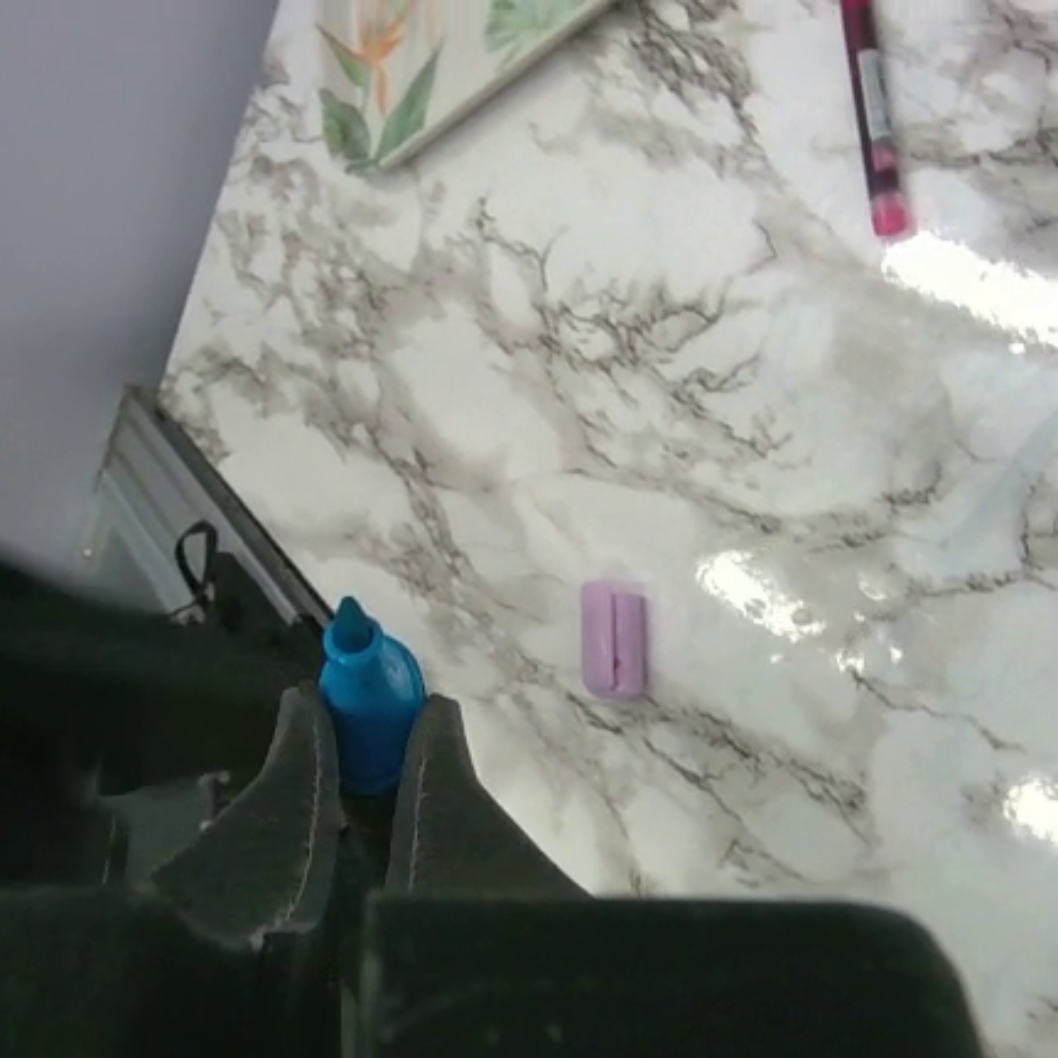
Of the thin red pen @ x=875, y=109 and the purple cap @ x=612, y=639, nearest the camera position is the thin red pen.
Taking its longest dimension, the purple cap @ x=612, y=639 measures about 4.4 centimeters.
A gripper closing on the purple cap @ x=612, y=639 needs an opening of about 2.5 centimeters.
